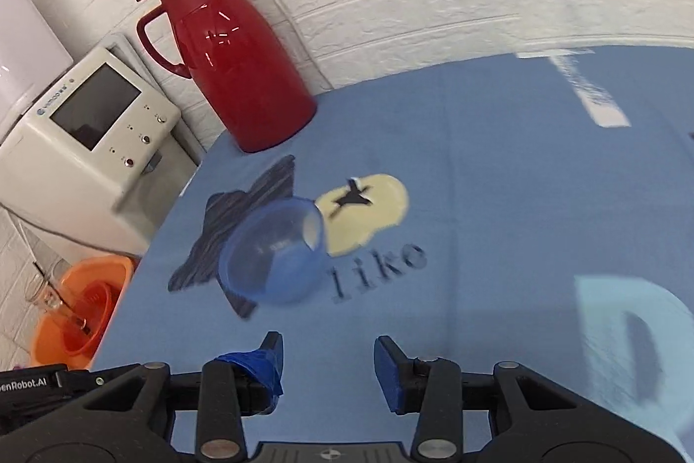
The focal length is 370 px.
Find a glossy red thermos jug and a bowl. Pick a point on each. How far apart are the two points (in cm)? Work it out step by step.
Glossy red thermos jug: pixel (232, 56), depth ≈ 43.0 cm
Bowl: pixel (274, 252), depth ≈ 36.1 cm
Difference across the image ≈ 26.9 cm
Depth difference = 43.0 − 36.1 = 6.9 cm
Distance = √(difference across the image² + depth difference²) = √(26.9² + 6.9²) = 27.8 cm
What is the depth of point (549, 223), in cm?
25.5
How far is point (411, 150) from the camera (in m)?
0.379
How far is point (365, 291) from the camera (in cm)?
29.2
